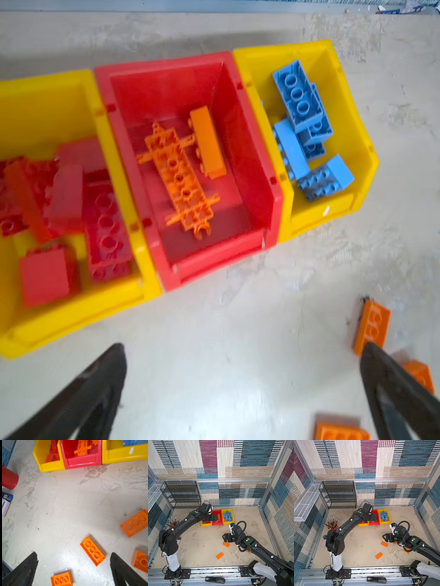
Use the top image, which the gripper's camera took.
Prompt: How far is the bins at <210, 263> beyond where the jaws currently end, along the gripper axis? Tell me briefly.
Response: The along-axis distance from the fingertips to the bins at <210, 263> works out to 12.6cm.

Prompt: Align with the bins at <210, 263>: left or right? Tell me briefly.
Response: Relative to my fingers, the bins at <210, 263> is on my left.

